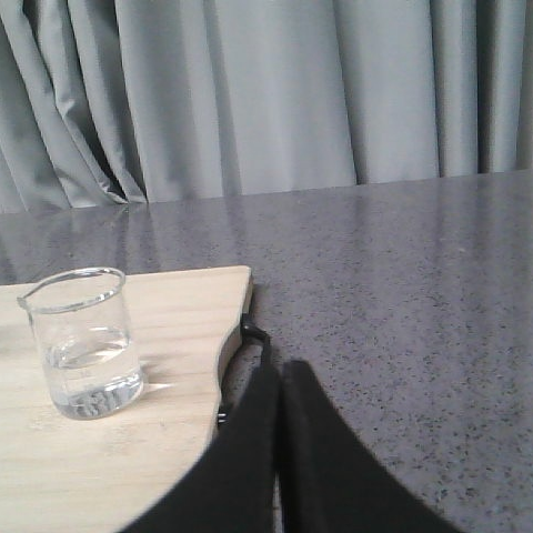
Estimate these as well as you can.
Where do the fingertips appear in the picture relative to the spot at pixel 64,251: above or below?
In the picture, the fingertips are below the spot at pixel 64,251.
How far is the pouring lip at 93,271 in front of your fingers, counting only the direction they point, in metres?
Around 0.165 m forward.
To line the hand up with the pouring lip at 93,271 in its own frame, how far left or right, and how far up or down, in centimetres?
It's 9.8 cm left and 3.7 cm down in the gripper's frame.
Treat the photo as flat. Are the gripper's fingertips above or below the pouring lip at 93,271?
The gripper's fingertips appear below the pouring lip at 93,271 in the photo.
